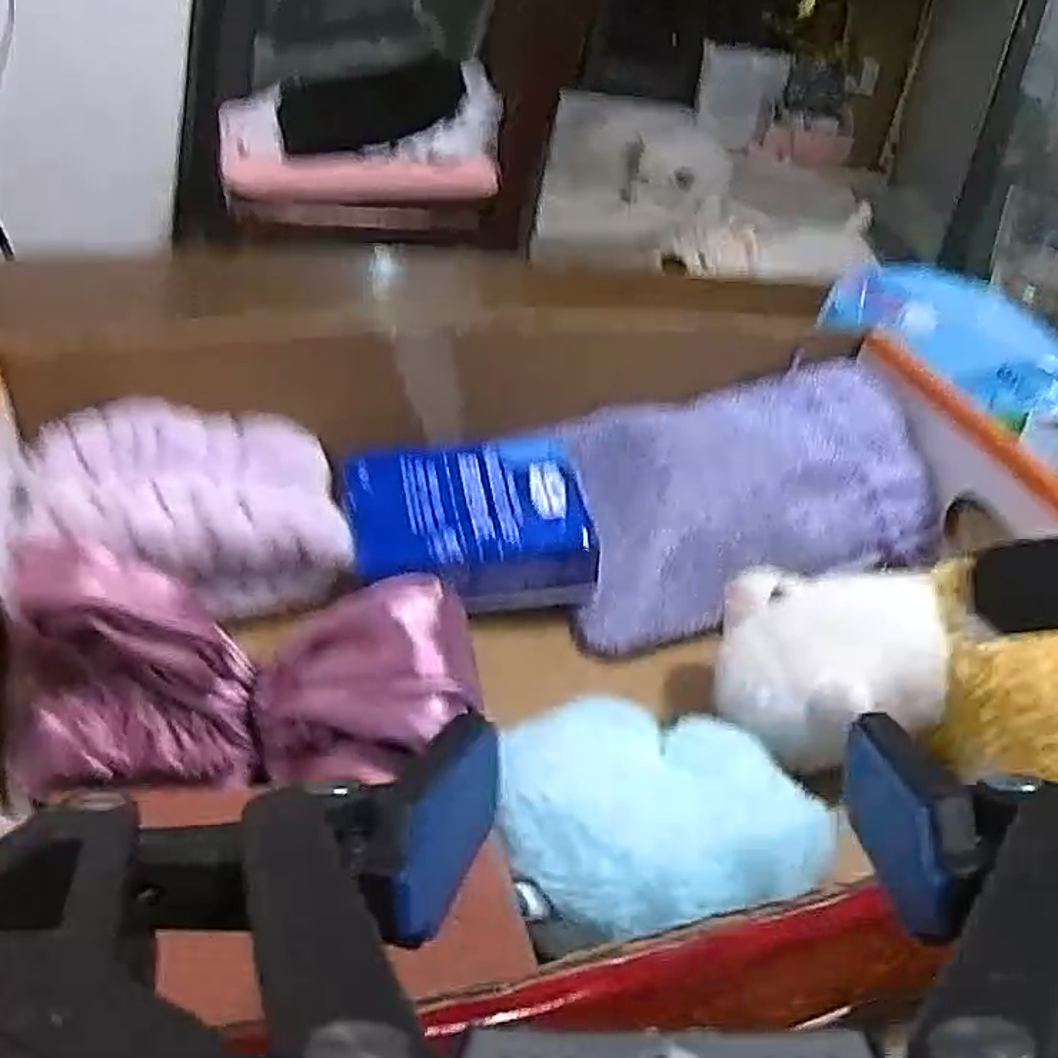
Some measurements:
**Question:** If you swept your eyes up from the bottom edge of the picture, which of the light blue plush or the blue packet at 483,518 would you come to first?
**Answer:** the light blue plush

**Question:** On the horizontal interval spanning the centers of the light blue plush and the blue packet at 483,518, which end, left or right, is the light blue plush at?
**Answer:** right

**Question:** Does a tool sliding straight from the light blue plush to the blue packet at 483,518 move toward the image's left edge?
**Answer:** yes

